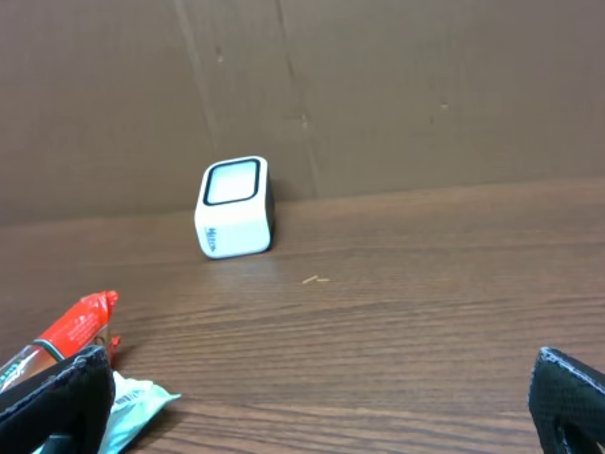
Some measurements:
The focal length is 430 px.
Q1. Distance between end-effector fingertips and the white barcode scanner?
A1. 44.4 centimetres

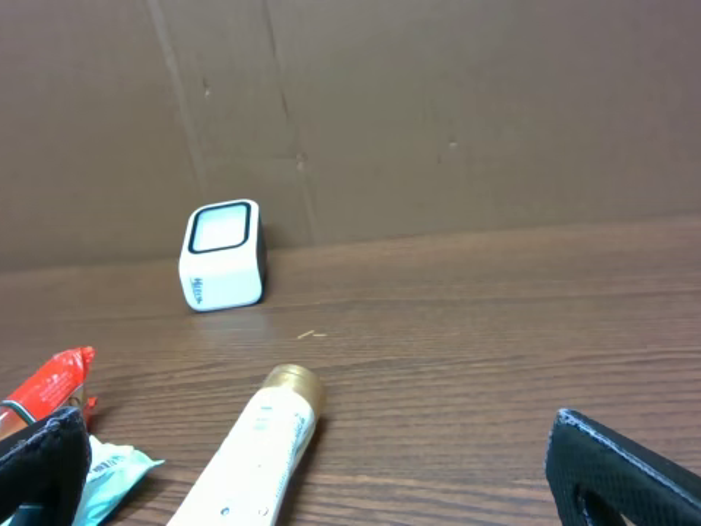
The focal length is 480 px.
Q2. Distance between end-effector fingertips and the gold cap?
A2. 25.1 centimetres

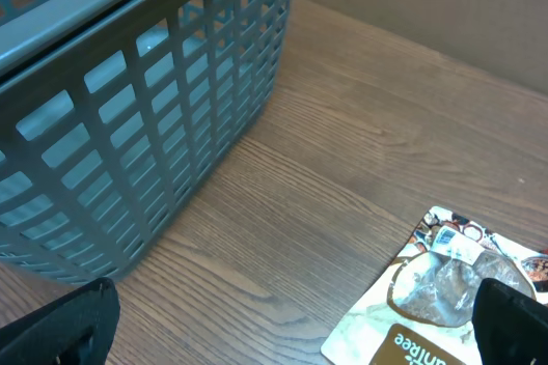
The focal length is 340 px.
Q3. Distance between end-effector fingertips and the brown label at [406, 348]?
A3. 25.5 centimetres

